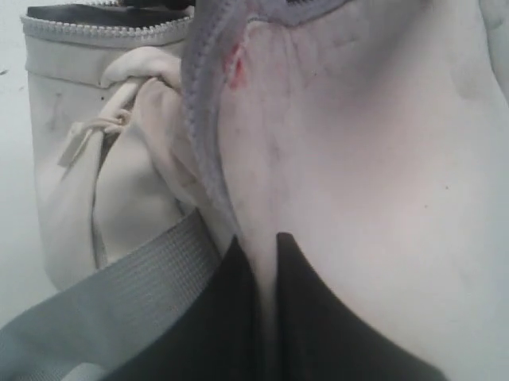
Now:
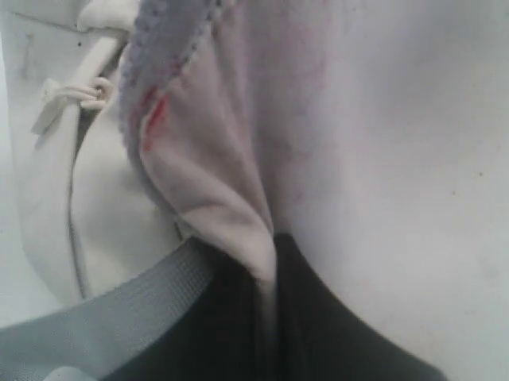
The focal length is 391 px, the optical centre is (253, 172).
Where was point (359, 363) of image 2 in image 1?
on the gripper
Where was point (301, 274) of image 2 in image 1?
on the gripper
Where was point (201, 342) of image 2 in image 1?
on the gripper
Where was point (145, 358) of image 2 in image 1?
on the gripper
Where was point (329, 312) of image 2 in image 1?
on the gripper
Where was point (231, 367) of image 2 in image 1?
on the gripper
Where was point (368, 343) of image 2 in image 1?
on the gripper
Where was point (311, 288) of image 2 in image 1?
on the gripper
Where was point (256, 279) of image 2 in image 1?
on the gripper
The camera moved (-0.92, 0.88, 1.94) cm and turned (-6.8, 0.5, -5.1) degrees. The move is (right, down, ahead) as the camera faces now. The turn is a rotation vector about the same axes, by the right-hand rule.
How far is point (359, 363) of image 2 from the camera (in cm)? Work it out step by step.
In image 1: it moves with the camera, so can't triangulate
Estimated depth ≈ 5.9 cm
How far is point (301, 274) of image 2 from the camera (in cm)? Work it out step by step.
In image 1: it moves with the camera, so can't triangulate
Estimated depth ≈ 9.2 cm
